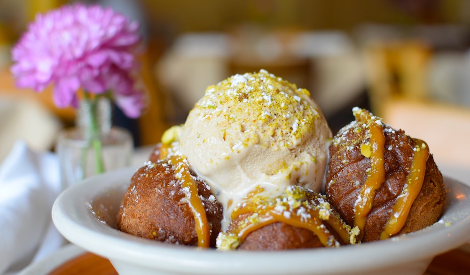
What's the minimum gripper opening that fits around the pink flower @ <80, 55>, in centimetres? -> 6.1
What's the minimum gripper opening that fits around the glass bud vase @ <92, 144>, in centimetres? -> 3.9
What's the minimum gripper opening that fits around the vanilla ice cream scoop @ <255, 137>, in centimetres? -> 5.8
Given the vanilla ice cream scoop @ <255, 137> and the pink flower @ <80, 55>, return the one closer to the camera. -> vanilla ice cream scoop
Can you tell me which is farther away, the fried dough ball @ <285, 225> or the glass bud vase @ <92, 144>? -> glass bud vase
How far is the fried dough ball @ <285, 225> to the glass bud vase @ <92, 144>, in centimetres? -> 17.4
